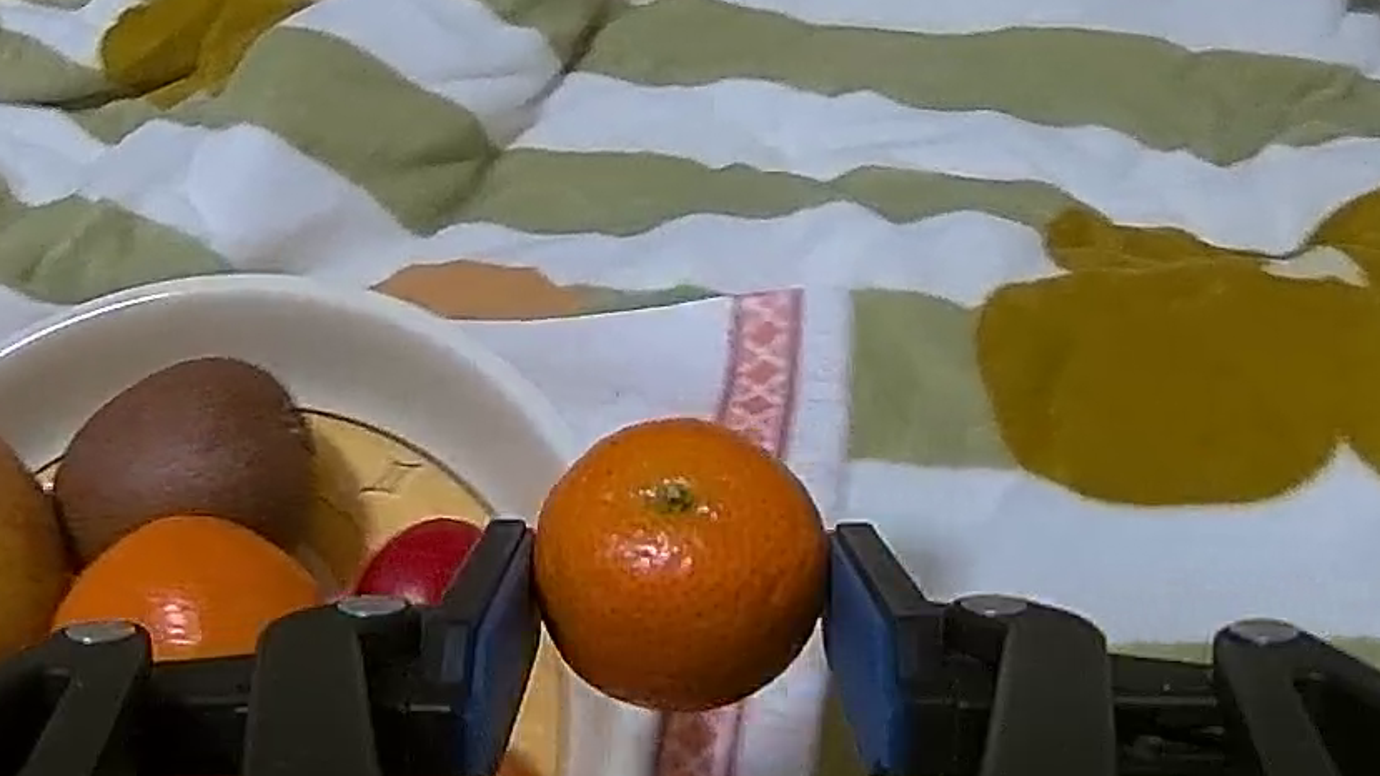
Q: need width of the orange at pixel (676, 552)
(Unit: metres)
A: approximately 0.032 m
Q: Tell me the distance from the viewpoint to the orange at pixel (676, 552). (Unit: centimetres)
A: approximately 12.7 cm
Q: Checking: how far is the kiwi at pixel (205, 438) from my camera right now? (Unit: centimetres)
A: approximately 23.9 cm
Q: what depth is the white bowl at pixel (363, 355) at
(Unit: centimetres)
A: approximately 27.8 cm
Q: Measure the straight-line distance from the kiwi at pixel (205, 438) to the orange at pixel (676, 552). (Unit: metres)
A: approximately 0.147 m
